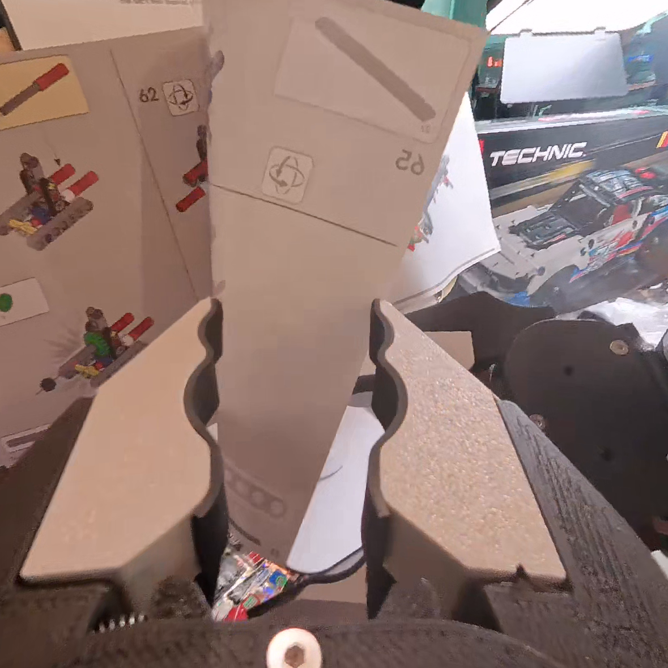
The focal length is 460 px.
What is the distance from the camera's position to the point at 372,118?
5.15 inches

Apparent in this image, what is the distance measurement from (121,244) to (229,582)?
0.264m

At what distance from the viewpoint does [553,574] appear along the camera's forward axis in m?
0.064

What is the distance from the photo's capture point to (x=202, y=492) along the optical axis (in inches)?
2.81

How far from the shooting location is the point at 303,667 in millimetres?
51

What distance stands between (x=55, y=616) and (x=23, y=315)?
219mm

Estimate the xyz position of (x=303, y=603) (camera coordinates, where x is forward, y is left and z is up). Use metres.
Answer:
(0.331, 0.025, -0.199)

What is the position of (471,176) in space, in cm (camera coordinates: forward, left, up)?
(40.1, -11.3, 13.3)

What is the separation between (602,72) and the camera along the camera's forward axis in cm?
59.7

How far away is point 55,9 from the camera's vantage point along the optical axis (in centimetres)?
22.9

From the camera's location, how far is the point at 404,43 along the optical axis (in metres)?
0.125

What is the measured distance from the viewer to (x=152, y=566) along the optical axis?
6.2cm

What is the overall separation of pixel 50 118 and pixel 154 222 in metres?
0.068

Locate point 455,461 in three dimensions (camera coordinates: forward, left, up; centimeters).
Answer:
(8.1, -2.1, -2.2)

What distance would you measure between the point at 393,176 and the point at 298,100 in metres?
0.035

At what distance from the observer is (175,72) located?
234 mm

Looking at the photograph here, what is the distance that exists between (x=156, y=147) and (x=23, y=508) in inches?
8.15
